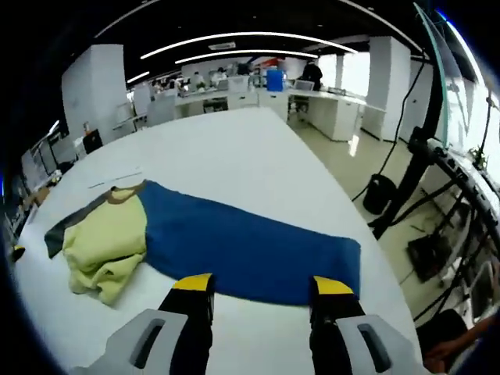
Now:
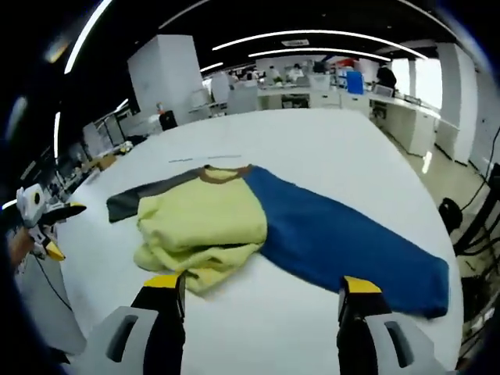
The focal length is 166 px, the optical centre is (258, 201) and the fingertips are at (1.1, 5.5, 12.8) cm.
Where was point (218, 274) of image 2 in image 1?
[116, 285]
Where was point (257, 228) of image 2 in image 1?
[137, 239]
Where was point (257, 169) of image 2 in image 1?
[150, 183]
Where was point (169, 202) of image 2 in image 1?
[84, 229]
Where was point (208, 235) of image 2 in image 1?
[103, 252]
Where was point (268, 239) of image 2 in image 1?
[148, 248]
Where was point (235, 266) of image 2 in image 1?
[126, 275]
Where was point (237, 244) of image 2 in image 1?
[125, 256]
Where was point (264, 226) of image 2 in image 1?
[143, 237]
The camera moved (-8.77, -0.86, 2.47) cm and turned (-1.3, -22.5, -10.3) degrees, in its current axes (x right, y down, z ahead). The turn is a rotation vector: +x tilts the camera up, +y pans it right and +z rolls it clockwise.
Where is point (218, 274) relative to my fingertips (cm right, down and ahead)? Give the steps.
In image 1: (116, 285)
Lens distortion: too large to triangulate
Depth ≈ 17.0 cm
Right of the camera ≈ -4.5 cm
Down from the camera ≈ 8.3 cm
Offset = (right, down, depth) − fingertips = (-4.5, 8.3, 17.0) − (1.1, 5.5, 12.8) = (-5.6, 2.8, 4.2) cm
If I closed now, would that point be between the fingertips? no
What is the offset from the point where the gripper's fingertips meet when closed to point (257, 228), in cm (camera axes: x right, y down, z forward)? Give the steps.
In image 1: (137, 239)
Lens distortion: too large to triangulate
Depth ≈ 20.2 cm
Right of the camera = (x − centre x) × depth / focal length = (257 − 258) × 20.2 / 166 = -0.1 cm
Down from the camera = (y − centre y) × depth / focal length = (228 − 201) × 20.2 / 166 = 3.3 cm
Offset = (right, down, depth) − fingertips = (-0.1, 3.3, 20.2) − (1.1, 5.5, 12.8) = (-1.2, -2.2, 7.4) cm
If I closed now, would that point be between the fingertips? no
